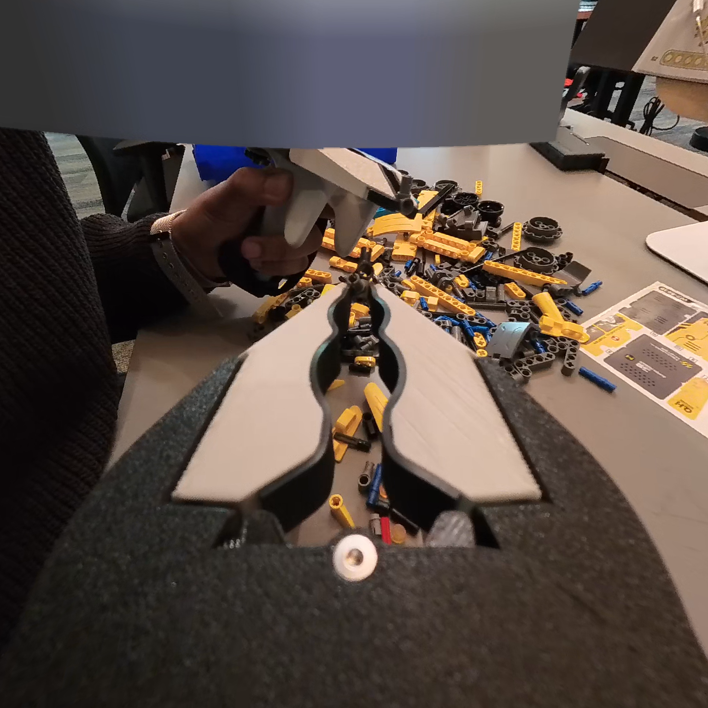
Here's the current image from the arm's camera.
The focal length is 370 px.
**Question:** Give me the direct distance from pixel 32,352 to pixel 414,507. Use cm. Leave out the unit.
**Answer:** 20.5

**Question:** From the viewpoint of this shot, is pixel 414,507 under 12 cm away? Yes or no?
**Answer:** Yes

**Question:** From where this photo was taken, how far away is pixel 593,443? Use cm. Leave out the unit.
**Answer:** 22.3

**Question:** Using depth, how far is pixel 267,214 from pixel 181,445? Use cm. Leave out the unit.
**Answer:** 20.0

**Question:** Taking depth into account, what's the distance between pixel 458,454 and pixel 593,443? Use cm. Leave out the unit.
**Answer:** 19.8

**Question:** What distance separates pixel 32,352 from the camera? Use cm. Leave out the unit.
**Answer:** 18.7

